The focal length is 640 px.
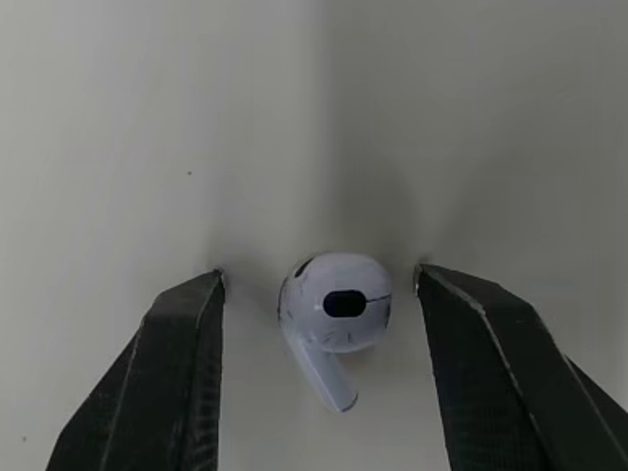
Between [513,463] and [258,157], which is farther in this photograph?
[258,157]

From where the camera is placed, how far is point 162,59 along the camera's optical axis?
0.09 metres

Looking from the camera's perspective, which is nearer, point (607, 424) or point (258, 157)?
point (607, 424)

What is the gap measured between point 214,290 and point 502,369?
0.117 ft

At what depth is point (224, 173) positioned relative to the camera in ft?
0.31

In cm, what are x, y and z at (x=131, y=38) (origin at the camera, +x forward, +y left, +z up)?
(8.4, 2.5, 2.7)

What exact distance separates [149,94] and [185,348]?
37 millimetres

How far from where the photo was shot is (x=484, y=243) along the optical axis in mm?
101

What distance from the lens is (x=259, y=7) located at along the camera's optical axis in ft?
0.27

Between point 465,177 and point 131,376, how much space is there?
0.184ft

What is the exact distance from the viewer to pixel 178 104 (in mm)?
89

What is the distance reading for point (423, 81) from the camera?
0.09m

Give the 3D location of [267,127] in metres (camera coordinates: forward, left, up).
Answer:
(0.091, 0.007, 0.016)

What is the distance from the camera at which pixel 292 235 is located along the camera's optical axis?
0.10 m

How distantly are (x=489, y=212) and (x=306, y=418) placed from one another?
0.152 ft

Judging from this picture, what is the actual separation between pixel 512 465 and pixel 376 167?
0.04 meters

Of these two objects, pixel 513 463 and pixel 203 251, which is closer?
pixel 513 463

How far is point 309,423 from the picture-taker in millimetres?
110

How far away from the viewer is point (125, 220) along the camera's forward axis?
0.314 feet

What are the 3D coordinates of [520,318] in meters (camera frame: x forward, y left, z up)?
(0.076, -0.024, -0.010)

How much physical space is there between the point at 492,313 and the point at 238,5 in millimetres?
51
